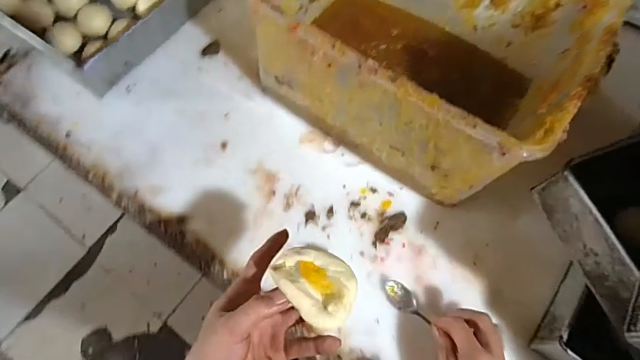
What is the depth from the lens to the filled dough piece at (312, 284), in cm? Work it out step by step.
Edge pixels: (281, 252), (343, 326)
True span across the view ~ 7.9 cm
Span in the image = sqrt((343 - 281)**2 + (326 - 252)**2) = 97 px
Focal length ~ 380 px
Depth = focal length * true span / span in the image = 380 * 7.9 / 97 = 30.9 cm
